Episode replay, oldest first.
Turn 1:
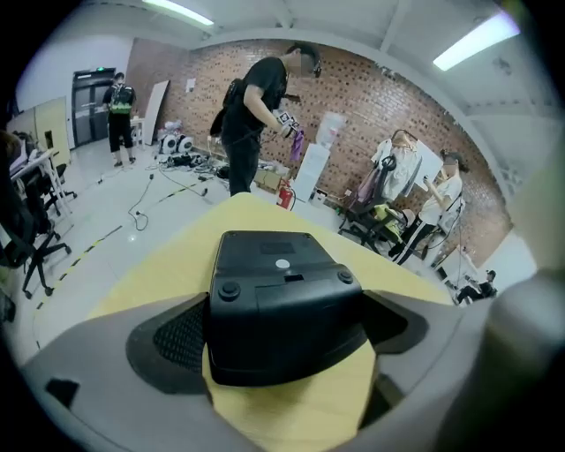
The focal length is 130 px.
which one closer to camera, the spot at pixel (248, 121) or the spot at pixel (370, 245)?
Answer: the spot at pixel (248, 121)
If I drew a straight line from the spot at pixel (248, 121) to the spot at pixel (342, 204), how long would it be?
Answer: roughly 6.5 feet
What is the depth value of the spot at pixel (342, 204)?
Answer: roughly 7.4 feet
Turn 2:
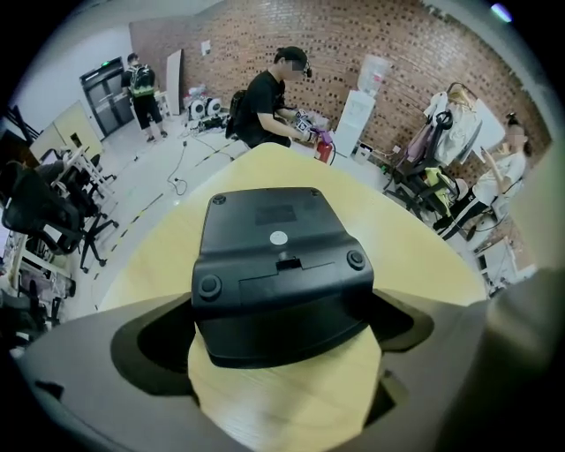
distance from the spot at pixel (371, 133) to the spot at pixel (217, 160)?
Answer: roughly 6.9 feet
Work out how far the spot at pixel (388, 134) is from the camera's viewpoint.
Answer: roughly 4.5 feet
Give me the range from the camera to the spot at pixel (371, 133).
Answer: roughly 4.9 feet
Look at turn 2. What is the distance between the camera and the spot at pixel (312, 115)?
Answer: roughly 5.1 feet
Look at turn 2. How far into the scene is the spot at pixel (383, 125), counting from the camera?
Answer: roughly 4.3 feet
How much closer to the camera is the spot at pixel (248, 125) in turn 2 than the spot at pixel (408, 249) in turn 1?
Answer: 1.2 feet
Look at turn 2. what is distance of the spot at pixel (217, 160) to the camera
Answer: roughly 4.5 feet
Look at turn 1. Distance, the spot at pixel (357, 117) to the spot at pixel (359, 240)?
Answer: roughly 6.0 feet
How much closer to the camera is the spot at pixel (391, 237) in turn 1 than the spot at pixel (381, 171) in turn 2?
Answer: 1.4 feet
